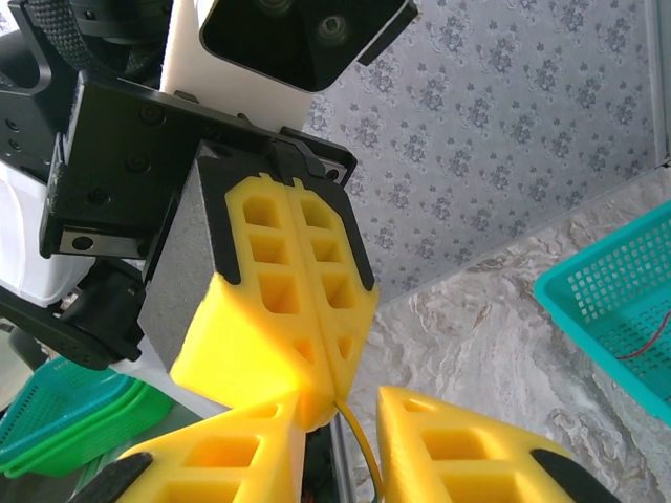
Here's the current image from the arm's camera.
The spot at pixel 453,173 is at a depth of 71.1 centimeters.
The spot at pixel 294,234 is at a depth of 10.9 centimeters.
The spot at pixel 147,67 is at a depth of 17.1 centimeters.
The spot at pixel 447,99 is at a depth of 64.0 centimeters.
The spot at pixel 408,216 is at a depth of 74.4 centimeters.
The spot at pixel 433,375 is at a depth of 61.1 centimeters.
